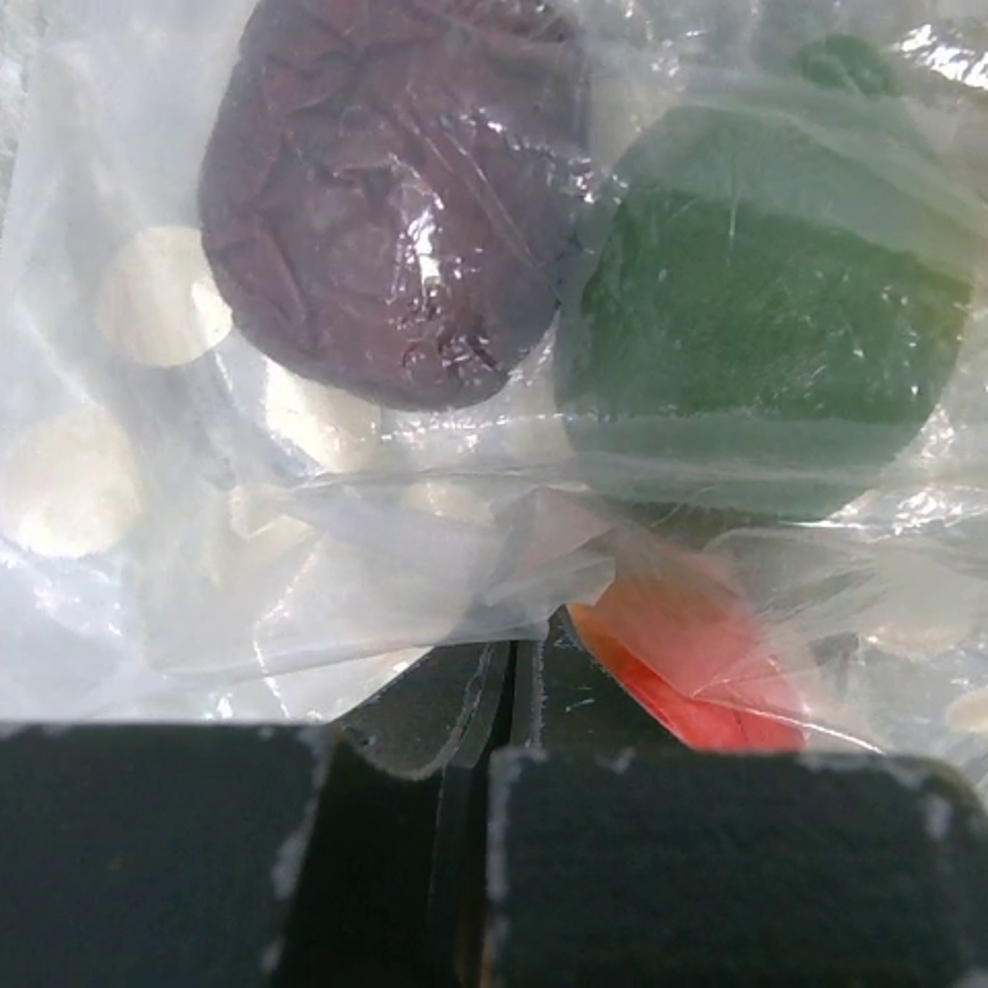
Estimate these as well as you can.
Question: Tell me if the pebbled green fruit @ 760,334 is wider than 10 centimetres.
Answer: No.

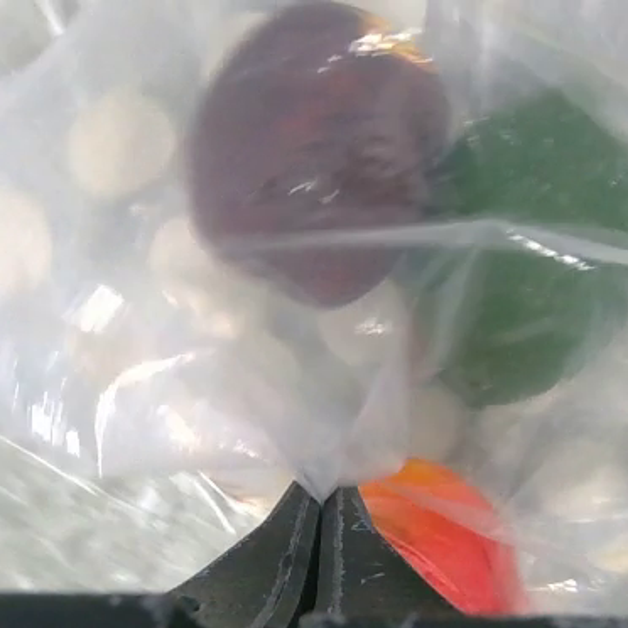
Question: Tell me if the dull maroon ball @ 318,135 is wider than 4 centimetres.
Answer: Yes.

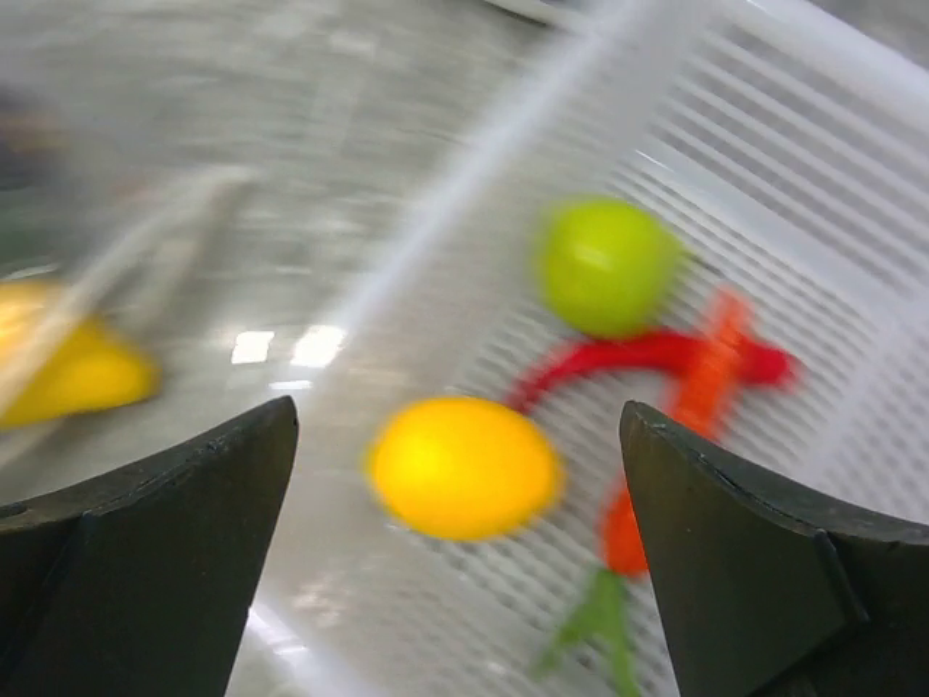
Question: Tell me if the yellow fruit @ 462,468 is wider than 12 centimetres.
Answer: No.

